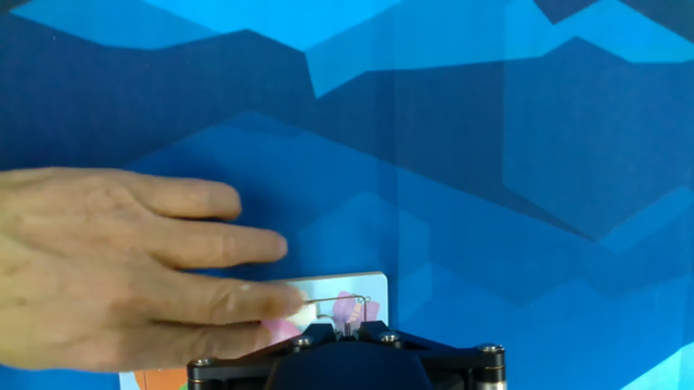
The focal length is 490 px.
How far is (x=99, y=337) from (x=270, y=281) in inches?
3.98

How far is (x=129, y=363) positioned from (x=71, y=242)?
5.3 cm

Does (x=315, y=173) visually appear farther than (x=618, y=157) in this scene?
No

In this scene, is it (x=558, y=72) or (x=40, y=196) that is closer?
(x=40, y=196)

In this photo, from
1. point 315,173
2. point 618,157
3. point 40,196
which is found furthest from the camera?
point 618,157

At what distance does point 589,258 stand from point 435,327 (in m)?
0.11

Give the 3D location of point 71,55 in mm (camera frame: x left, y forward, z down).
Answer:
(132, 232, -69)

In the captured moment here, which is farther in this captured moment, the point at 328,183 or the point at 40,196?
the point at 328,183

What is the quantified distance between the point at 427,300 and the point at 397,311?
20 millimetres

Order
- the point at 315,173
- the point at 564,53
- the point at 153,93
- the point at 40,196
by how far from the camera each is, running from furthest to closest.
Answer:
1. the point at 564,53
2. the point at 315,173
3. the point at 153,93
4. the point at 40,196

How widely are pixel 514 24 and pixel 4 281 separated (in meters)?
0.27

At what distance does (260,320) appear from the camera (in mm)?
229

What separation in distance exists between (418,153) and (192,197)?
0.13m

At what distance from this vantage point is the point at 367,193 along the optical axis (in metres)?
0.28

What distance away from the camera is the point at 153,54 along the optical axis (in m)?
0.24

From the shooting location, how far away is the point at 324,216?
27.5 centimetres

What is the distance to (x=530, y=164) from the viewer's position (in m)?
0.30

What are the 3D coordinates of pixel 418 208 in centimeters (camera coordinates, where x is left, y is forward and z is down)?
(-3.9, 28.7, 0.4)

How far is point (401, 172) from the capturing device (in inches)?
11.04

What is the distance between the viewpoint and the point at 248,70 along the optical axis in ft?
0.82

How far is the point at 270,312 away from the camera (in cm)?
22.3

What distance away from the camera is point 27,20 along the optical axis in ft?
0.74

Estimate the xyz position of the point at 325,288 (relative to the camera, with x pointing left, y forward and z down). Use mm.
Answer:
(15, 281, 50)
